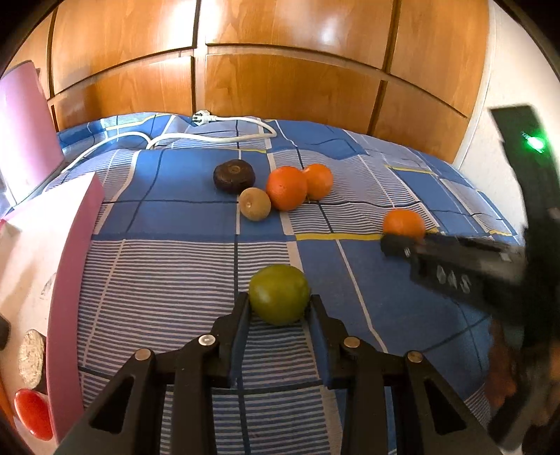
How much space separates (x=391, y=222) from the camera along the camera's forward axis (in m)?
0.16

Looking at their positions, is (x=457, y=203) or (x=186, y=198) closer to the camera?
(x=186, y=198)

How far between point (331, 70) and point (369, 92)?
0.331 feet

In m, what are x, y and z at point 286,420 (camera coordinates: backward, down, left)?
(-0.074, 0.081, -0.004)

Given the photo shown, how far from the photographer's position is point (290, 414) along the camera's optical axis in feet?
0.25

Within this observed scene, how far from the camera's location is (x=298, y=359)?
0.10 meters

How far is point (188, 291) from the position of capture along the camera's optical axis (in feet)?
0.39

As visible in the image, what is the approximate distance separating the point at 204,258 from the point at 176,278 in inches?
0.94

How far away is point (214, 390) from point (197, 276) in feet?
0.23

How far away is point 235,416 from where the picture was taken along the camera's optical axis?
0.241ft

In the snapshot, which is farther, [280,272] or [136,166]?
[136,166]

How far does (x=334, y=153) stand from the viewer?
0.917 ft

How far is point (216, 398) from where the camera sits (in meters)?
0.08

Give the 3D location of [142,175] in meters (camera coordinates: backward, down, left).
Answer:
(-0.197, -0.076, 0.151)

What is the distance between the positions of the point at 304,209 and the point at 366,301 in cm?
9.8

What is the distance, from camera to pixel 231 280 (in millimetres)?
130

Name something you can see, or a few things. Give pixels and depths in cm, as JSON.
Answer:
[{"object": "blue bed", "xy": [175, 252], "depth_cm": 13.8}, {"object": "green fruit", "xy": [279, 295], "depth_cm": 10.1}]

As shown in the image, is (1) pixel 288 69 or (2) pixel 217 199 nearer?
(2) pixel 217 199
